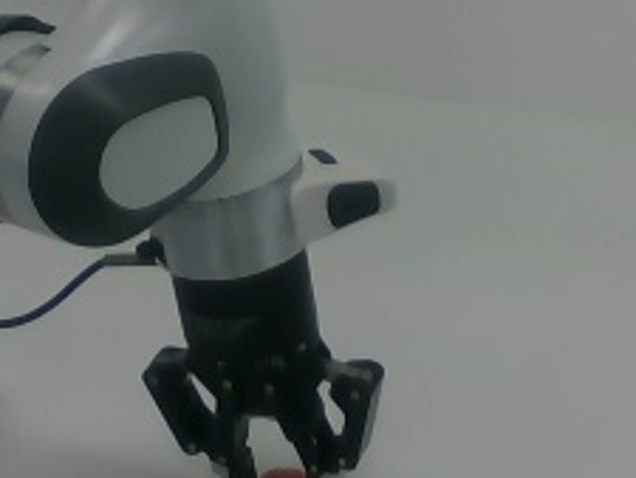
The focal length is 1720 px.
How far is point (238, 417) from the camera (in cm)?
96.3
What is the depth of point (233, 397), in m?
0.94
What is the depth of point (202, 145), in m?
0.81
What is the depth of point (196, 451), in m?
0.98
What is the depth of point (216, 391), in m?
0.95
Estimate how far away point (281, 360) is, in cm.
93.0
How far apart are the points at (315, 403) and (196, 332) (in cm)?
9.4
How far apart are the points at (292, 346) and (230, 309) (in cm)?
4.3
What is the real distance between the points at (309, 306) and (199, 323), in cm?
6.1
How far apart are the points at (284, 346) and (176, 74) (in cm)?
18.4
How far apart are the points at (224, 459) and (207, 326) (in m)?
0.11
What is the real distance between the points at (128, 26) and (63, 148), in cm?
7.0
